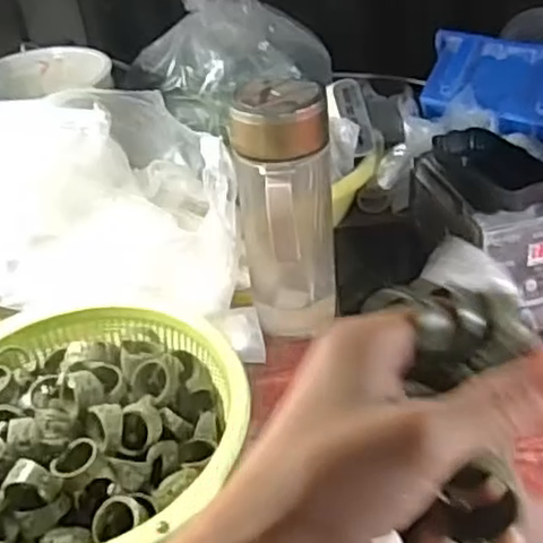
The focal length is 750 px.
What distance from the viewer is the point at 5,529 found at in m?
0.403

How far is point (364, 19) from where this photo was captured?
1.326 meters

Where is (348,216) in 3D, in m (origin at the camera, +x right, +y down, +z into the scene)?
(0.072, -0.052, 0.697)

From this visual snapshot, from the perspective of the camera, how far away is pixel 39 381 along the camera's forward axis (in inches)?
18.61

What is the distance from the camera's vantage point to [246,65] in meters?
0.662

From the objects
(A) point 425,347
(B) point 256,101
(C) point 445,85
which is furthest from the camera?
(C) point 445,85

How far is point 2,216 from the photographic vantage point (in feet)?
1.864

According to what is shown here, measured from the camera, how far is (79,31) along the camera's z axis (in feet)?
4.058

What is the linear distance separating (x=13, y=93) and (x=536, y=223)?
1.479ft

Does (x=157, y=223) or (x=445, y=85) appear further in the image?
(x=445, y=85)

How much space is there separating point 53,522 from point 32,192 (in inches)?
10.12

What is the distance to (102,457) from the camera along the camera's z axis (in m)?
0.416

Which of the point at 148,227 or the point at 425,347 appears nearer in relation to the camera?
the point at 425,347

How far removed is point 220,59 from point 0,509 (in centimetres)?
40.8

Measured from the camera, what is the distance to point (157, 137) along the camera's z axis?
57.0 cm

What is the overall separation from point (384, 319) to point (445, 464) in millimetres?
52

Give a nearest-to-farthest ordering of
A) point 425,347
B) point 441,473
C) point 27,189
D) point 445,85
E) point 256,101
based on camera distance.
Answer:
point 441,473
point 425,347
point 256,101
point 27,189
point 445,85

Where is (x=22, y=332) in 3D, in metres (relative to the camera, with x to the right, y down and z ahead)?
(-0.165, 0.039, 0.505)

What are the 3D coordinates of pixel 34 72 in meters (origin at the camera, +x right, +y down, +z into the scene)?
(-0.211, -0.177, 0.659)

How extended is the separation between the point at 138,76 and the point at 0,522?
16.45 inches

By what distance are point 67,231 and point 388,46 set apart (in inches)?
37.31

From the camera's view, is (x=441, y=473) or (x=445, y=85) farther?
(x=445, y=85)

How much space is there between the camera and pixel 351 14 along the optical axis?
131.7cm
